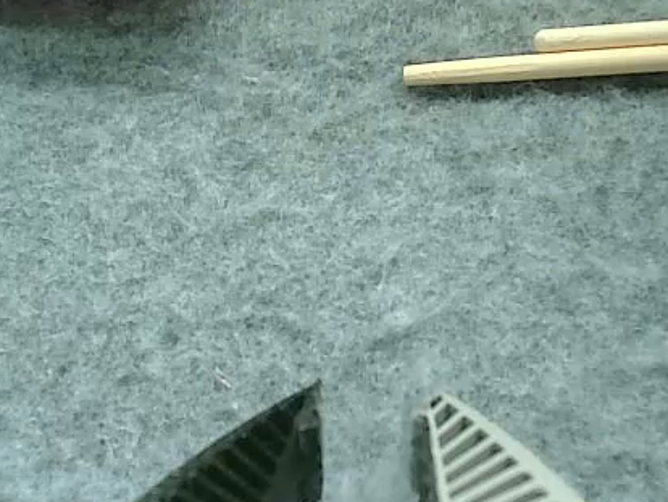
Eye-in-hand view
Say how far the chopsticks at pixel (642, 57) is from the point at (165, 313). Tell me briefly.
Straight line: 12.1 centimetres.
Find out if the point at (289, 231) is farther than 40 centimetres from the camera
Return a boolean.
false
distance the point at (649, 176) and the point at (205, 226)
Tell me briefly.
Looks like 10.0 centimetres.
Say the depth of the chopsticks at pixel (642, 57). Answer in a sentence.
It's roughly 16.0 centimetres from the lens.
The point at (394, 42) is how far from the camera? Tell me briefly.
Around 17.8 centimetres.
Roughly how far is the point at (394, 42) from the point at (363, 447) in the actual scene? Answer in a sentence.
It comes to 9.6 centimetres.
